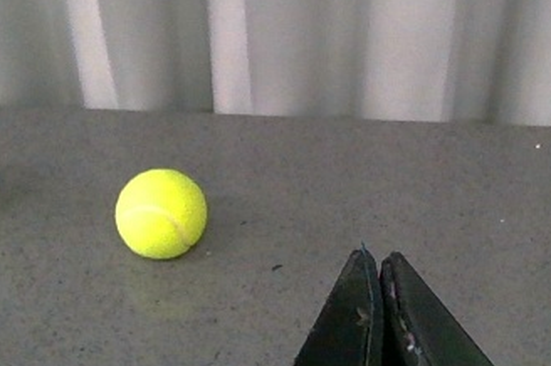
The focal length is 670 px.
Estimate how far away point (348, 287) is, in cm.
8.8
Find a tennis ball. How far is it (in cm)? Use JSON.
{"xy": [160, 214], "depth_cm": 48.2}
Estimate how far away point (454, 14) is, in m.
0.64
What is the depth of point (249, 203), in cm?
57.4
